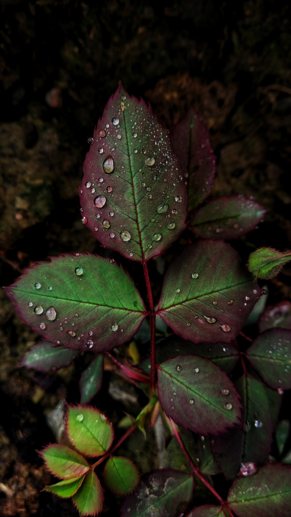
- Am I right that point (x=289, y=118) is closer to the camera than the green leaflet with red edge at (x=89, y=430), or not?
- Nope.
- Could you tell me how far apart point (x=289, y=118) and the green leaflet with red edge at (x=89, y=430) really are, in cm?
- 13 centimetres.
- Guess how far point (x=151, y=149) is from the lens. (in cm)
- 9 centimetres.
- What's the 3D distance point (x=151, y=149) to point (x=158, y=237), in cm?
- 2 centimetres.
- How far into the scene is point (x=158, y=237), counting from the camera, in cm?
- 9 centimetres.
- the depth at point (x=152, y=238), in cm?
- 9 centimetres.
